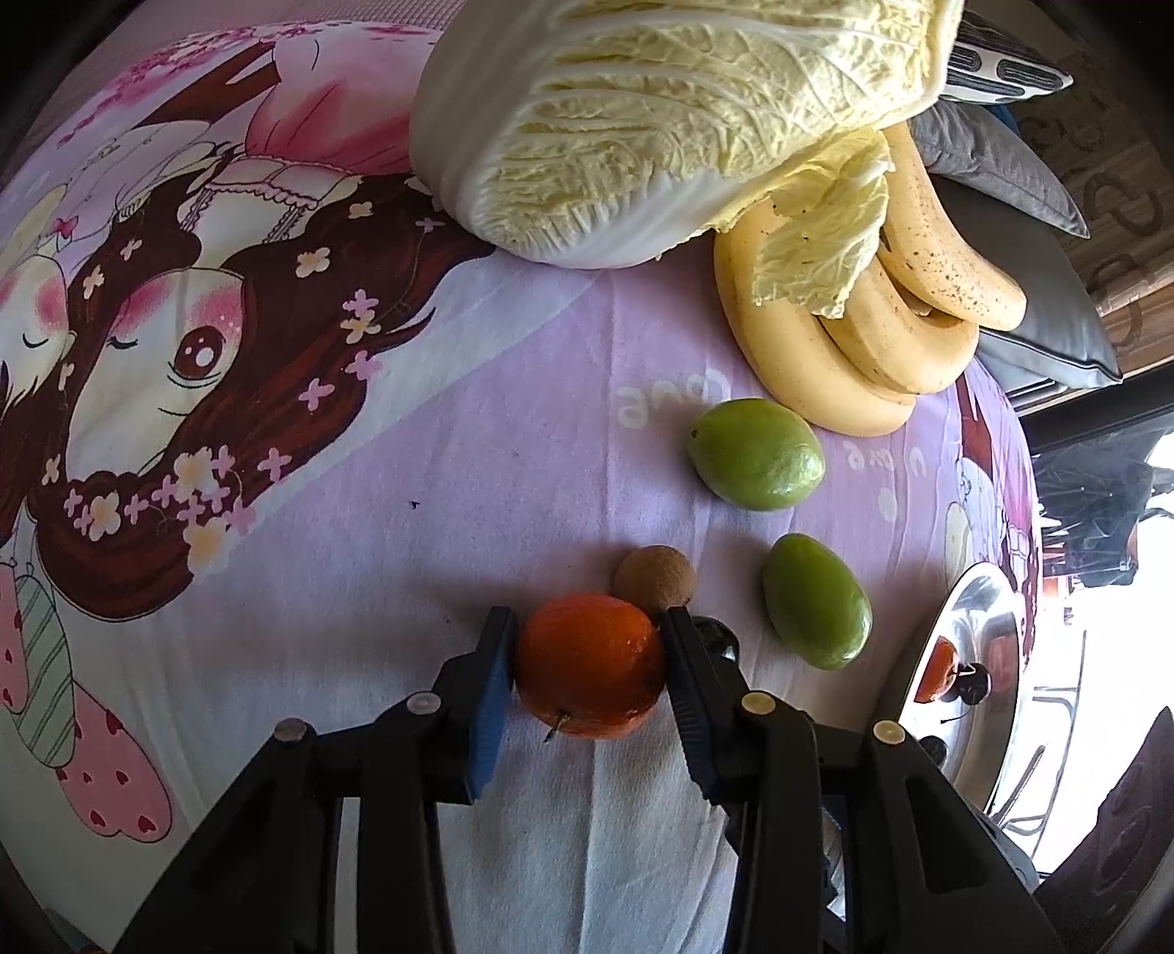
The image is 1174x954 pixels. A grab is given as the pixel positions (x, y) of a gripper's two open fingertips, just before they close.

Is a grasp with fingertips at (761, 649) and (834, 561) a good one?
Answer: Yes

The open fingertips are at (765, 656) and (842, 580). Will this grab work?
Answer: Yes

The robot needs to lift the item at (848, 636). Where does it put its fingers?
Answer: [[727, 612], [839, 536]]

